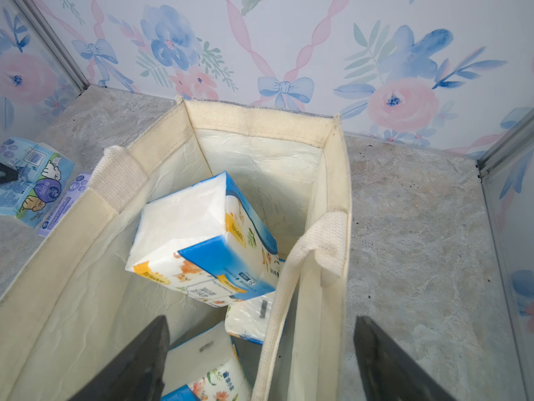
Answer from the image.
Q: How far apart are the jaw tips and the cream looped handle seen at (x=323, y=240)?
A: Roughly 6.6 cm.
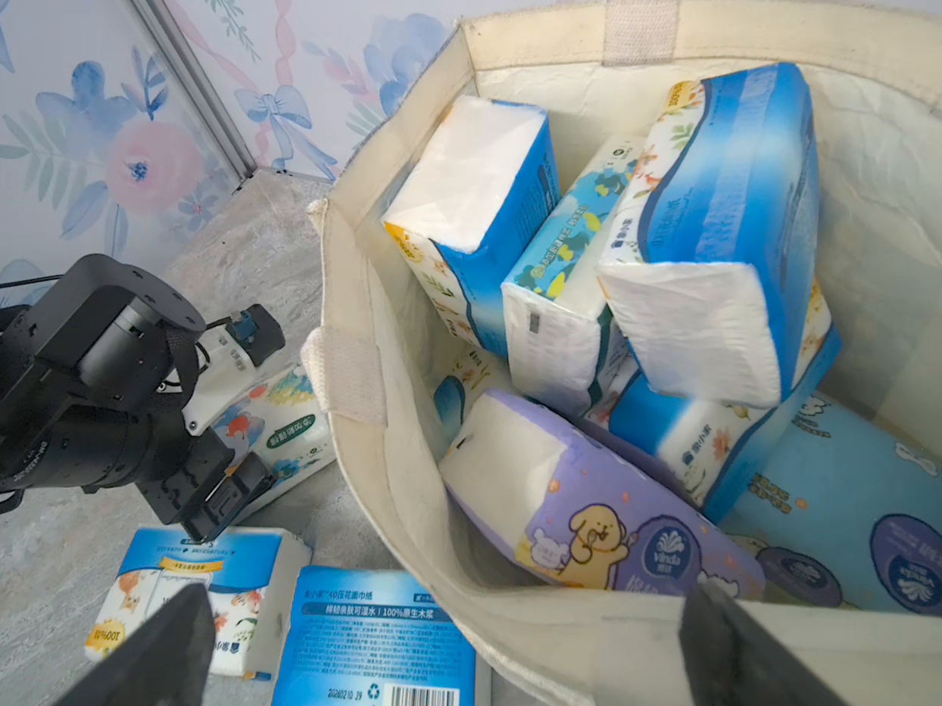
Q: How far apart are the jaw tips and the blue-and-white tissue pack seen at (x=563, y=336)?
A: Roughly 18.6 cm.
